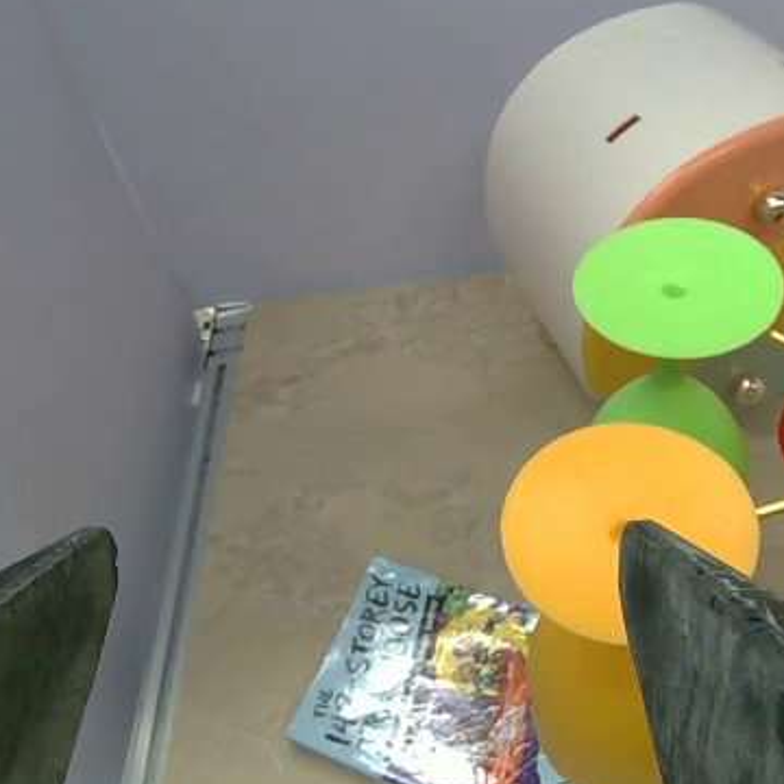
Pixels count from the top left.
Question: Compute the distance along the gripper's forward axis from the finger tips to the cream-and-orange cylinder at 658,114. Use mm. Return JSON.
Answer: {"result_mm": 363}

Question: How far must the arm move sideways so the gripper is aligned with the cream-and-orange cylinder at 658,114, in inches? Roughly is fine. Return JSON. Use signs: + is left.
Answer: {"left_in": -6}

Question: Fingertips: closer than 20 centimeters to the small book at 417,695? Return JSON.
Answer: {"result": false}

